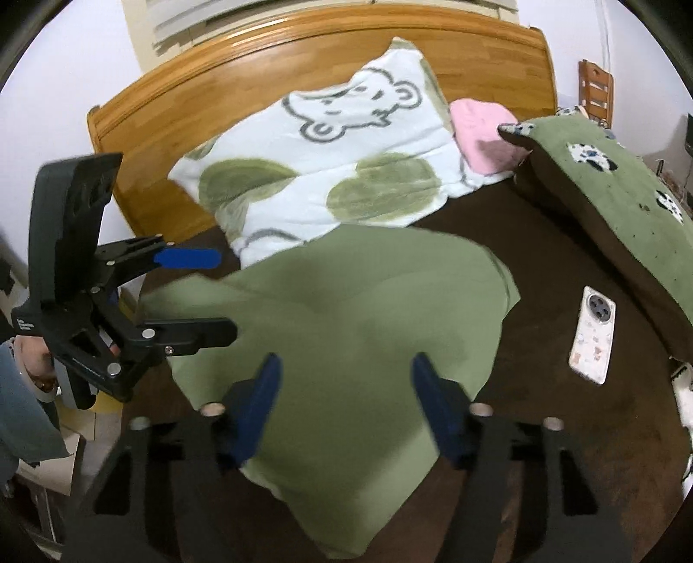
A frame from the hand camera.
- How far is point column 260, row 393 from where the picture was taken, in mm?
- about 90 millimeters
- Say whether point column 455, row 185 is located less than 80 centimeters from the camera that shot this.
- yes
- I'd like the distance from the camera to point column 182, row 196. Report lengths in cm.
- about 54 centimeters
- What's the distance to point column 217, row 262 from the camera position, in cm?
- about 21 centimeters
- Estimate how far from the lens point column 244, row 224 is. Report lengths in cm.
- about 50 centimeters
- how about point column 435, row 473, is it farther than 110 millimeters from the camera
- yes
